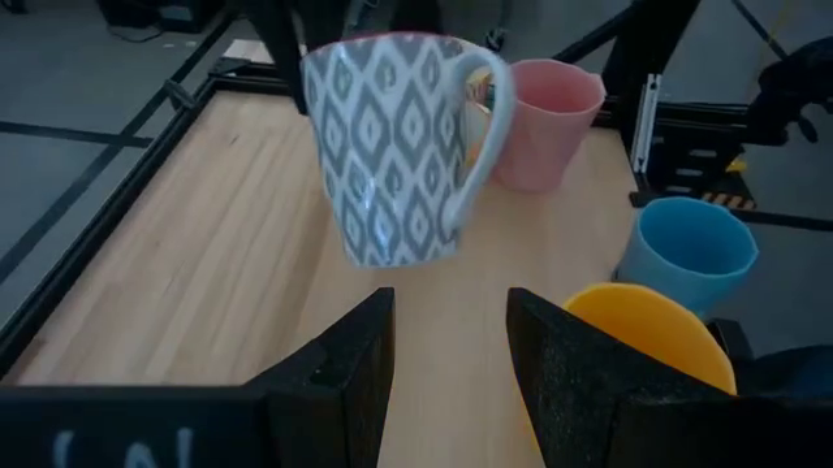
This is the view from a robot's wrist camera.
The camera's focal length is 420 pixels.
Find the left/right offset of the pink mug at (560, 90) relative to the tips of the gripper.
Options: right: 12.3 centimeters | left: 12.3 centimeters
right: 12.3 centimeters
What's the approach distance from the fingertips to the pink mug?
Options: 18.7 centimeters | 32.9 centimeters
32.9 centimeters
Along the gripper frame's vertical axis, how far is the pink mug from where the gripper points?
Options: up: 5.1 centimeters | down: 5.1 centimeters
up: 5.1 centimeters
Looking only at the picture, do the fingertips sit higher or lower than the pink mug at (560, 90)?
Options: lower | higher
lower
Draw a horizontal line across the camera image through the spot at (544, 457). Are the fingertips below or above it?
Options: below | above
above
